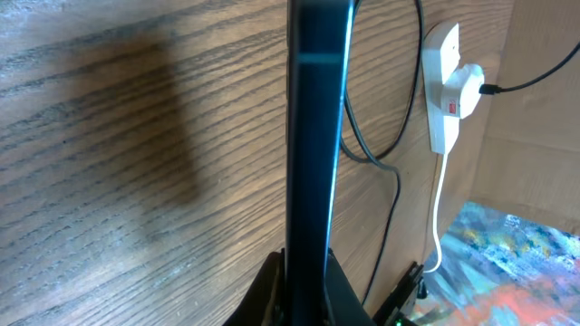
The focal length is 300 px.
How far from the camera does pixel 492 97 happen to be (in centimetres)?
75.2

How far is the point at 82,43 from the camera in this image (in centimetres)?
12.1

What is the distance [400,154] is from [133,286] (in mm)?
342

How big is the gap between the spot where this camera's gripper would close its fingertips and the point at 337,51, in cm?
7.0

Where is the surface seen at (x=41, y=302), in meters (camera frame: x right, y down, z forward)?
(-0.114, 0.064, 0.134)

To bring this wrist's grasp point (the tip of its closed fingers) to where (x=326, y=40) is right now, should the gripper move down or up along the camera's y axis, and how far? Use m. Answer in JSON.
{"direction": "up", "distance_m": 0.054}

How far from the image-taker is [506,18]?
25.17 inches

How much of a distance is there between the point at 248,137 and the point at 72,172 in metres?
0.099

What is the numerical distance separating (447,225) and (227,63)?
2.471 ft

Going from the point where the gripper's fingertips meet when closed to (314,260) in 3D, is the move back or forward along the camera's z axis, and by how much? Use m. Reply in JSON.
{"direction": "back", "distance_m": 0.027}

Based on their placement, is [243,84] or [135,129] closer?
[135,129]

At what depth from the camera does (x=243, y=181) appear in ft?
0.669

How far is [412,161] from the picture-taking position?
0.441 meters

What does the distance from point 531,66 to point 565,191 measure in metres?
0.323

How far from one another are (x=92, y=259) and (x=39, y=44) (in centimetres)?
9.9

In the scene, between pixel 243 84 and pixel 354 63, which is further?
pixel 354 63

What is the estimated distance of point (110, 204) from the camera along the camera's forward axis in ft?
0.473

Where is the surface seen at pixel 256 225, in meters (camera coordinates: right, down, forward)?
(-0.026, 0.048, 0.226)

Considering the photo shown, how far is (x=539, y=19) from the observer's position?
2.110 ft

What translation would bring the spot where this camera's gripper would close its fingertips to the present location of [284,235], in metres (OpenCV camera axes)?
(-0.005, 0.029, 0.159)

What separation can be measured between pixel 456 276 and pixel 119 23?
1232 mm

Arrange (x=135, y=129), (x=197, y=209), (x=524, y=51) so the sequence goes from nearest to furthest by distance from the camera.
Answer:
(x=135, y=129) < (x=197, y=209) < (x=524, y=51)

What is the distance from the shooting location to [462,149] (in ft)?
2.153

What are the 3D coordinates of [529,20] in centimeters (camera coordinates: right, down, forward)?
(53.6, -32.1, 65.4)

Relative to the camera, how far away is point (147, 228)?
162 millimetres

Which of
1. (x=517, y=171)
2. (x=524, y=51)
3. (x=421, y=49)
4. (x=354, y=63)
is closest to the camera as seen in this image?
(x=354, y=63)

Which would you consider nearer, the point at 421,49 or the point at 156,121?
the point at 156,121
